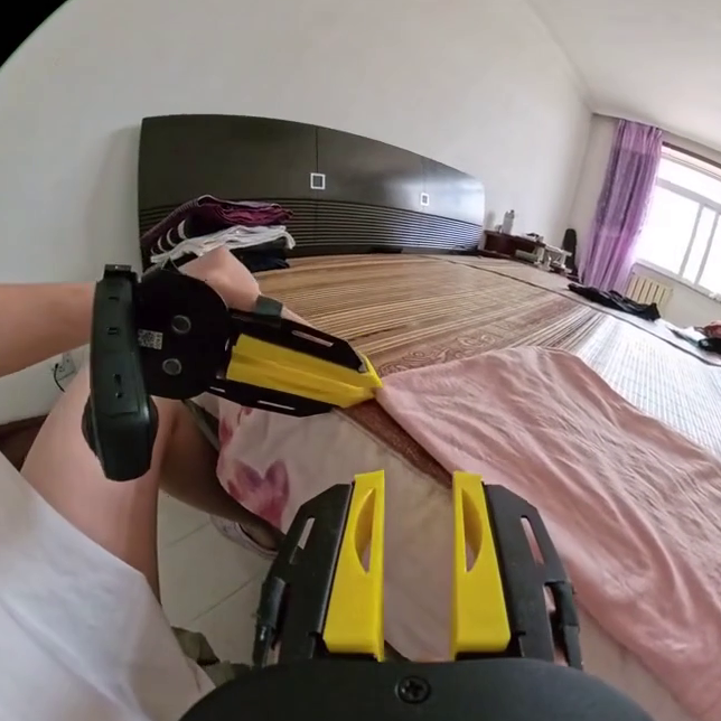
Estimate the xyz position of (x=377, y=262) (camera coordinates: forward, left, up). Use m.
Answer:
(1.403, -0.068, 0.437)

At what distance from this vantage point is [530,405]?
370 mm

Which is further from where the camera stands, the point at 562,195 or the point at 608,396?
the point at 562,195

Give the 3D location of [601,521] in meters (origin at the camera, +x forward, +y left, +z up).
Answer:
(0.203, -0.217, -0.135)

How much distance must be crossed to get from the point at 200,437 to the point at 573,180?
19.320 feet

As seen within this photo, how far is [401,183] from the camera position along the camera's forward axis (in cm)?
209.9

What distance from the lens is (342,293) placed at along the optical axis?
85.6 cm

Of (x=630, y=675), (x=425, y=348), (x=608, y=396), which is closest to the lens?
(x=630, y=675)

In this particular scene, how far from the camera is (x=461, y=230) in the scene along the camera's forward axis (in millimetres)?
2696

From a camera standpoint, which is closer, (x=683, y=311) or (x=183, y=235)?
(x=183, y=235)

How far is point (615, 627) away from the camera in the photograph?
4.89 inches

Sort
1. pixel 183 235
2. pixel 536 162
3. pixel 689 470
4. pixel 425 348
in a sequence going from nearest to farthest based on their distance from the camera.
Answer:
pixel 689 470, pixel 425 348, pixel 183 235, pixel 536 162

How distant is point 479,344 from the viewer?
1.974 feet

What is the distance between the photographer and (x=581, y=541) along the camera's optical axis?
0.188 m

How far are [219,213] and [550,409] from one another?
3.500 feet

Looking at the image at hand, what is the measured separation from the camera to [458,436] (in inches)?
12.25

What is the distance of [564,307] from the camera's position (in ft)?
3.516

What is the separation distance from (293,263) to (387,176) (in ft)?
3.881

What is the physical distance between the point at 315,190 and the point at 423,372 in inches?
65.76

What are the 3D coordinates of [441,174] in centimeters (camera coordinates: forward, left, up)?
(232.1, -57.9, 152.8)

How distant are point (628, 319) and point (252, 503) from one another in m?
1.607

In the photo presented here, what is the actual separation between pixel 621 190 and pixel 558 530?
5.922m

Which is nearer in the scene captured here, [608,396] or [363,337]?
[608,396]
